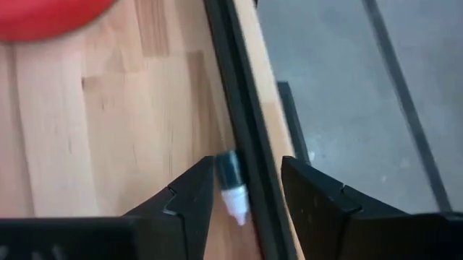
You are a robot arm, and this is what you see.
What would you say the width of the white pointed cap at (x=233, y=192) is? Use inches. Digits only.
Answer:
0.6
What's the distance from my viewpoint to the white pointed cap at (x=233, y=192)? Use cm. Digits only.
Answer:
15.0
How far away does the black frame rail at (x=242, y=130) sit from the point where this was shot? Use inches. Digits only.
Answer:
6.4
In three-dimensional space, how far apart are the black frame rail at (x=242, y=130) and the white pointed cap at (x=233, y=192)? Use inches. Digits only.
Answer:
1.6
